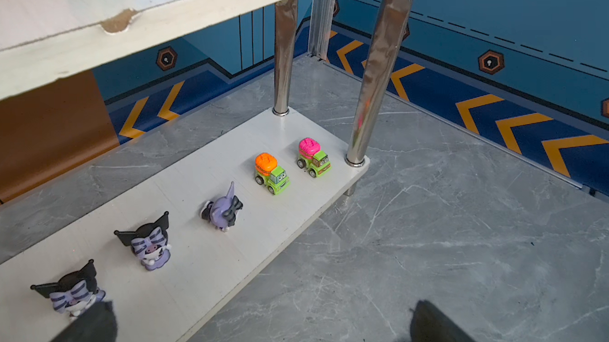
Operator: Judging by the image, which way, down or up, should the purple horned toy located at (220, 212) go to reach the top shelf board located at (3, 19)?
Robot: Up.
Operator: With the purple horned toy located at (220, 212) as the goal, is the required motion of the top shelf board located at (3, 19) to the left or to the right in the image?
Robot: Right.
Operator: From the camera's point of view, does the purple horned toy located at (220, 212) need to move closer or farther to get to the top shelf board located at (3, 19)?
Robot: Closer.
